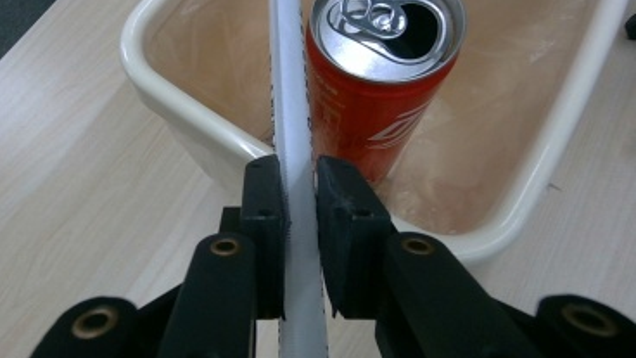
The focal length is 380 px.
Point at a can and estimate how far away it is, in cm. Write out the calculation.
Position in the image: (374, 85)
Opposite edges: (308, 30), (435, 93)
Span in pixels = √((435 - 308)² + (93 - 30)²) = 142 px
Real span ≈ 5.2 cm
Depth = focal length × real span / span in pixels = 380 × 5.2 / 142 = 13.9 cm
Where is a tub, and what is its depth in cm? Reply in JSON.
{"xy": [163, 102], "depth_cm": 13.3}
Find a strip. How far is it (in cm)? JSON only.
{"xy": [289, 118], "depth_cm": 11.8}
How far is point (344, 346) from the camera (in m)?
0.238
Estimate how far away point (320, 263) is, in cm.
9.1
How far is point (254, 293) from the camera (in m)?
0.062
